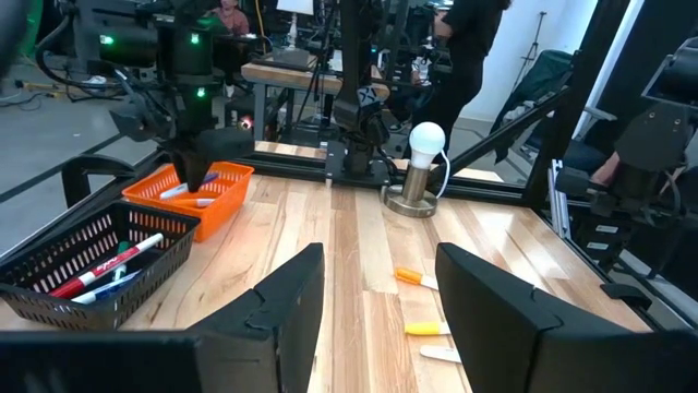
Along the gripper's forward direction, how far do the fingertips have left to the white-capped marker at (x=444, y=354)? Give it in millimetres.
Approx. 180 millimetres.
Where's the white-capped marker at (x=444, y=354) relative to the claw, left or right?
Right, as far as I can tell.
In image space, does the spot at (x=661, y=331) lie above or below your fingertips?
In the picture, the spot at (x=661, y=331) is below the fingertips.
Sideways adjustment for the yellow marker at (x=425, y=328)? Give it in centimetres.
It's 6.8 centimetres right.
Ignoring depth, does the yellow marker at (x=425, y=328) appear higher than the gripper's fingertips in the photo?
No.
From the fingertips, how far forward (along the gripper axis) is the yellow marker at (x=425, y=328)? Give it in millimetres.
209 millimetres ahead.
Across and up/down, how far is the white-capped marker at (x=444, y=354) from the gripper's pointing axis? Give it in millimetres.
It's 82 millimetres right and 208 millimetres down in the gripper's frame.
